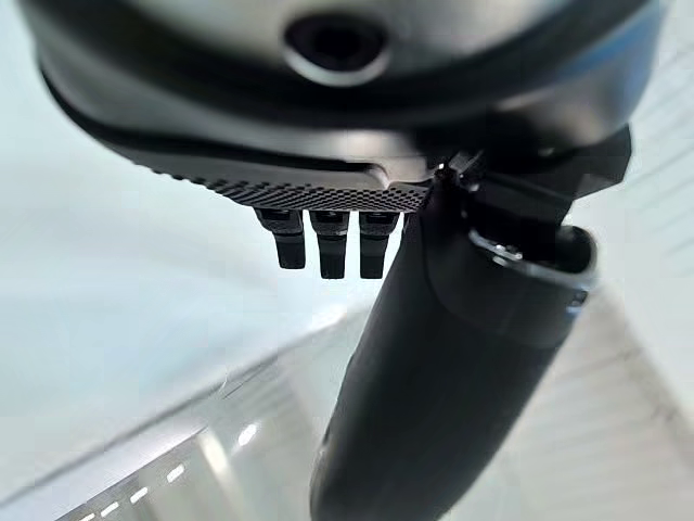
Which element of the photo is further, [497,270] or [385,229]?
[385,229]

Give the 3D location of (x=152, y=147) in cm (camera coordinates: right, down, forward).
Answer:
(-3.9, -2.4, 6.2)

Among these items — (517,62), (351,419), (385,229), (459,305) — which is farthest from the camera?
(385,229)

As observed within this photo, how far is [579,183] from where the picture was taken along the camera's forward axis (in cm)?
6.2

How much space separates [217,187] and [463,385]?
0.07m

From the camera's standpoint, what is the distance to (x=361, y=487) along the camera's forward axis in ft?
0.31

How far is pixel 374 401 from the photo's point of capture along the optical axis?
0.09 m

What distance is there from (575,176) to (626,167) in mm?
13

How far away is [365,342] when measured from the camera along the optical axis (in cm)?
9.2

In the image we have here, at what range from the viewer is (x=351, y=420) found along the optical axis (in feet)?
0.31

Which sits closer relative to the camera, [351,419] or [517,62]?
[517,62]

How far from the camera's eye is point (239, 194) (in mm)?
88

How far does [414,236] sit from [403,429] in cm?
4.9

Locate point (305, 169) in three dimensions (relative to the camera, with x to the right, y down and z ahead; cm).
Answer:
(-1.2, -2.2, 7.0)

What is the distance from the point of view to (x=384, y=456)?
3.50 inches

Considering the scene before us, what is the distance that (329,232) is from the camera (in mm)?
175

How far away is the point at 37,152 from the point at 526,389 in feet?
0.80

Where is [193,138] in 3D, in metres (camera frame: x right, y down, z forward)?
(-0.032, -0.025, 0.062)

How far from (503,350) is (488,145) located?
1.64 inches

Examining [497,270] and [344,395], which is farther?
[344,395]

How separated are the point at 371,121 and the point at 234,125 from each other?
25 mm

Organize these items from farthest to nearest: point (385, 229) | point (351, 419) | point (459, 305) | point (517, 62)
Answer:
1. point (385, 229)
2. point (351, 419)
3. point (459, 305)
4. point (517, 62)

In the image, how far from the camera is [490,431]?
8.4 cm
